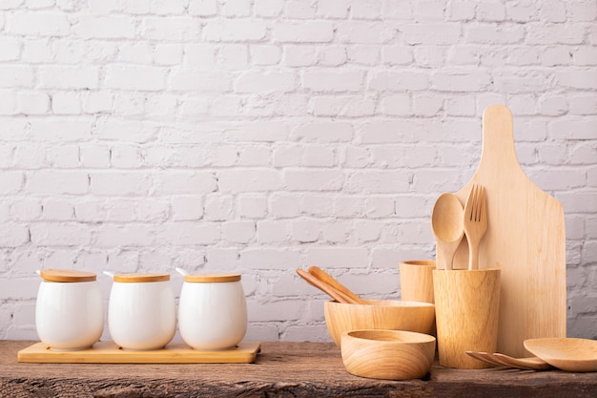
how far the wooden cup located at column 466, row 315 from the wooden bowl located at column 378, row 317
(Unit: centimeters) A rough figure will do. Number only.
12
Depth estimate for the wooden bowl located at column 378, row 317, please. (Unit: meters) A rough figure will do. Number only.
1.28
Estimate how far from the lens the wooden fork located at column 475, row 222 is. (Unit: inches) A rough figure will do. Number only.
52
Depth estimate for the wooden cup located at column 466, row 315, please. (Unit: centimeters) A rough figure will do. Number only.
124
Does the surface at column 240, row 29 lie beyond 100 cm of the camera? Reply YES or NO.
YES
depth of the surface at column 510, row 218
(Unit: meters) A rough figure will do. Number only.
1.32
